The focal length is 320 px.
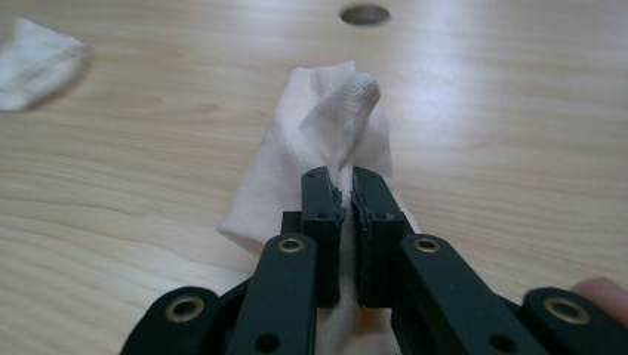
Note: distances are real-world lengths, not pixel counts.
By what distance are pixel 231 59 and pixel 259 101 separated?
0.067 meters

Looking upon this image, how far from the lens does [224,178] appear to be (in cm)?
19.4

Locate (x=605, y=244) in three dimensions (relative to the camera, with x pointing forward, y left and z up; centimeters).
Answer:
(15.6, -14.2, -3.3)

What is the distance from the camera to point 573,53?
10.22 inches

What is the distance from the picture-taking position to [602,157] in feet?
0.624

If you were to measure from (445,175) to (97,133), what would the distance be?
0.772 feet

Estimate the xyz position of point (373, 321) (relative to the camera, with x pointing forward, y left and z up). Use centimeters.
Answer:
(12.6, -2.4, -5.7)

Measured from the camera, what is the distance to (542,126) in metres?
0.209

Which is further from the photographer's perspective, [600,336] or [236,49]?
[236,49]

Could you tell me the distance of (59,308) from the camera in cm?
15.0

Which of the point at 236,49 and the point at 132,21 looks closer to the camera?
the point at 236,49

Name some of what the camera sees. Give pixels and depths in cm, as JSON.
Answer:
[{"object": "bench", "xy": [519, 148], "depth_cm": 19.8}]

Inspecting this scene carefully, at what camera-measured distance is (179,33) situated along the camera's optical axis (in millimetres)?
315

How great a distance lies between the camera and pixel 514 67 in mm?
252

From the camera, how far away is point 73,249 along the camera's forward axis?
6.66 inches

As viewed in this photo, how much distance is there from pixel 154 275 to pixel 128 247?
0.081ft

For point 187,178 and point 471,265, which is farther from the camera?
point 187,178

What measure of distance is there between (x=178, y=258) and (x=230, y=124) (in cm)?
10.0
